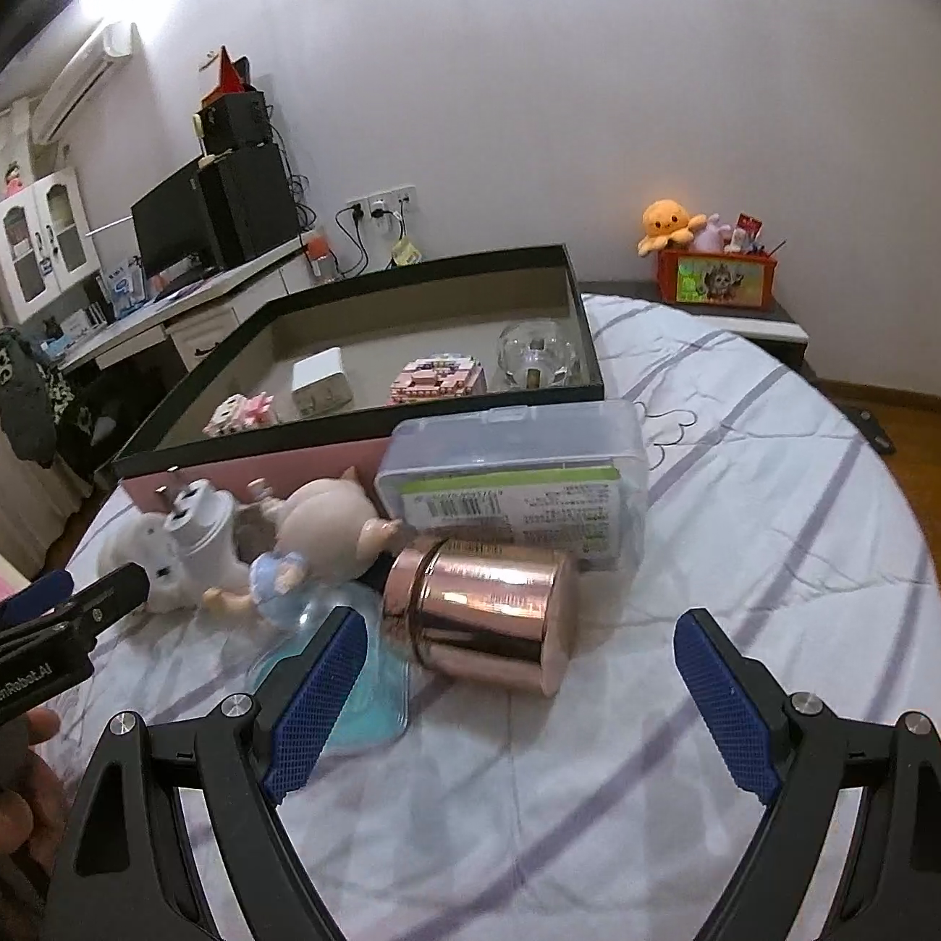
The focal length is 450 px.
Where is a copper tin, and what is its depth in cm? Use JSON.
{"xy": [482, 616], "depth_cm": 12.0}
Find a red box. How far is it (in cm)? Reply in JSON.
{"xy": [717, 279], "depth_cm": 102.4}
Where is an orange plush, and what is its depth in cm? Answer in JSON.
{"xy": [668, 224], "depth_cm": 98.0}
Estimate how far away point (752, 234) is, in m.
1.03
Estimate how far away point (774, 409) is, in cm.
22.2
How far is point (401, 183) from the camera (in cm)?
112.5
